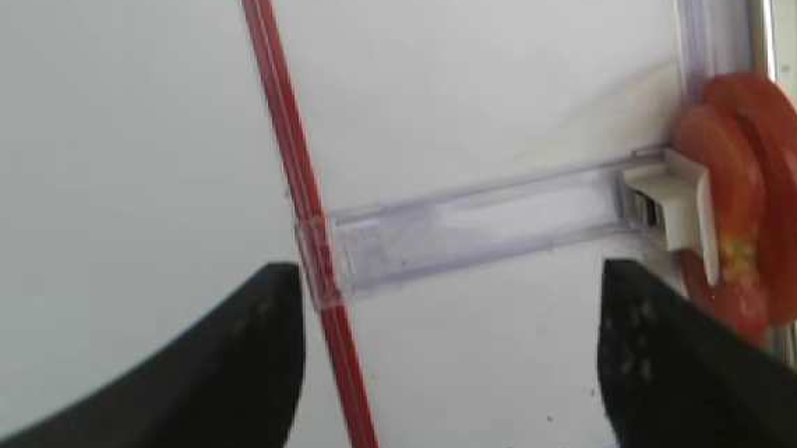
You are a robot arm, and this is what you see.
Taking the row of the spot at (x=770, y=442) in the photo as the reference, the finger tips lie above it.
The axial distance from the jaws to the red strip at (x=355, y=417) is 5.2 inches.
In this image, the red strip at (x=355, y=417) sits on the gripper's left.
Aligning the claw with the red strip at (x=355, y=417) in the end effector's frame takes 1.6 inches to the left and 5.8 inches down.
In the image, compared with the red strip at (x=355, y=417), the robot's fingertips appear higher.
